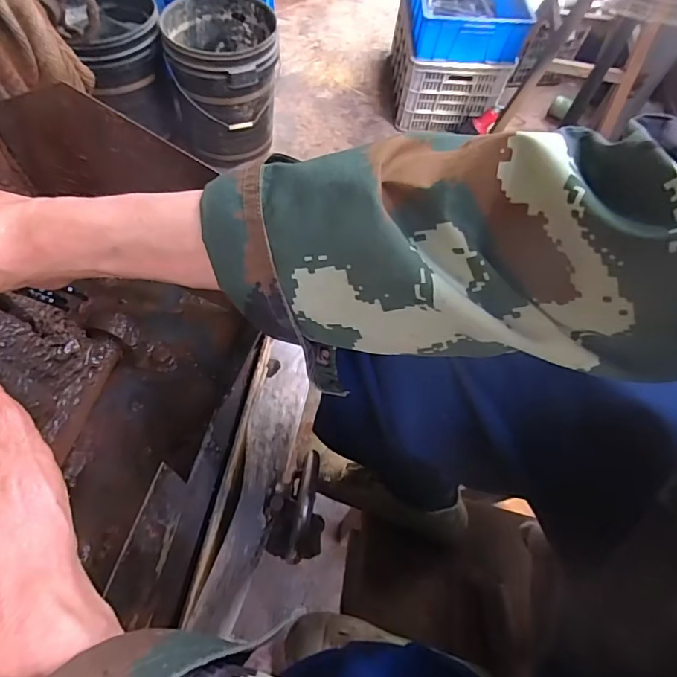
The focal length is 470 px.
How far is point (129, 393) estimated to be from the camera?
0.48 m

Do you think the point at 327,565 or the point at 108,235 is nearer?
the point at 108,235

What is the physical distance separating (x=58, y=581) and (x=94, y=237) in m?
0.15

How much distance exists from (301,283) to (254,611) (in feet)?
3.39

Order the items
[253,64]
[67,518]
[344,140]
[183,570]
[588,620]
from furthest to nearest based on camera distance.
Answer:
1. [344,140]
2. [253,64]
3. [183,570]
4. [588,620]
5. [67,518]

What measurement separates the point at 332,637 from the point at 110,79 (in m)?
1.59

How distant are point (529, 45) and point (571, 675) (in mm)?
2266

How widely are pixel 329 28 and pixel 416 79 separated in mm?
889

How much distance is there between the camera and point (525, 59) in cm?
204.5

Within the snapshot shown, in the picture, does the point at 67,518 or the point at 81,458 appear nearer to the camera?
the point at 67,518

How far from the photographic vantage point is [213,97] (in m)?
1.43

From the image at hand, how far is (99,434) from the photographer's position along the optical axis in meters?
0.47

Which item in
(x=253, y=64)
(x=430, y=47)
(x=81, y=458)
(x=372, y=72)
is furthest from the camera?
(x=372, y=72)

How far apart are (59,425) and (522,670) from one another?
614mm

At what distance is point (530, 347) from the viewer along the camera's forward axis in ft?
0.71

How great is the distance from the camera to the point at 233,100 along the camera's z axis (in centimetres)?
144.2

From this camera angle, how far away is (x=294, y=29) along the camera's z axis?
2228mm

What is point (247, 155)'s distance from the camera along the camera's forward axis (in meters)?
1.67

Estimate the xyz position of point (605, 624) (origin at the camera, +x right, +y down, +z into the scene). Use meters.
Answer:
(0.155, 0.167, 0.300)

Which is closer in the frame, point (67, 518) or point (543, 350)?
point (67, 518)

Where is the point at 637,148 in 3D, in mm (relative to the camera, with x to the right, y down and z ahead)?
(110, -71, 182)

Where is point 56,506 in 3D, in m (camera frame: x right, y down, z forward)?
(-0.109, 0.064, 0.174)

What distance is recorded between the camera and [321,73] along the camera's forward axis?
2.05 metres
